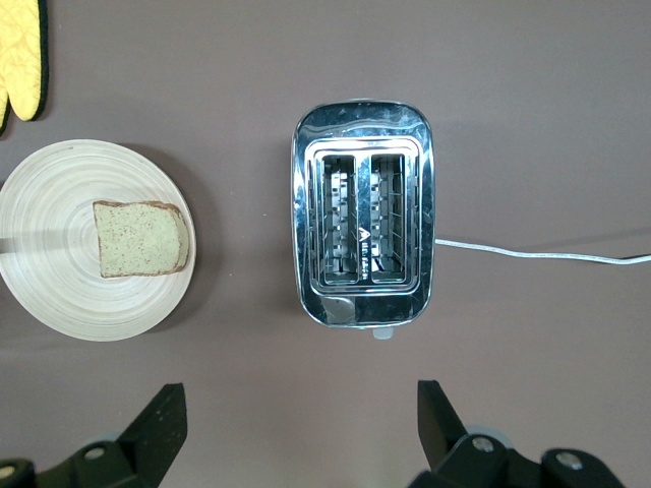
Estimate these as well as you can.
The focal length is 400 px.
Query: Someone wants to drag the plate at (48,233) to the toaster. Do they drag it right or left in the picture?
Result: right
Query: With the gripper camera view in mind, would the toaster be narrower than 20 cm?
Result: Yes.
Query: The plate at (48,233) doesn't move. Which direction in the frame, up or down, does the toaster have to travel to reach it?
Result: down
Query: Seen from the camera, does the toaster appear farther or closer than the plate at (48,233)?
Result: closer
